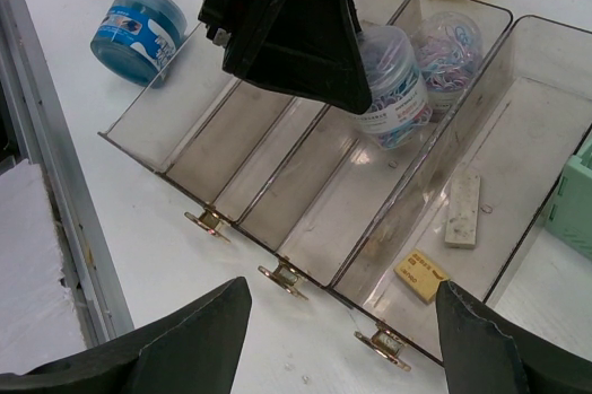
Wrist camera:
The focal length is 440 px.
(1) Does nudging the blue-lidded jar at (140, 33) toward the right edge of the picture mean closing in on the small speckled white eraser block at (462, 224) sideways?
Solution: yes
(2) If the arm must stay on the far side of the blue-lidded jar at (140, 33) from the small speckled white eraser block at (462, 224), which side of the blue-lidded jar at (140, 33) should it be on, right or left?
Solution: left
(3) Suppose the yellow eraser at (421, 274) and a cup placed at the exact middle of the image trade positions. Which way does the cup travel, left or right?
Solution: right
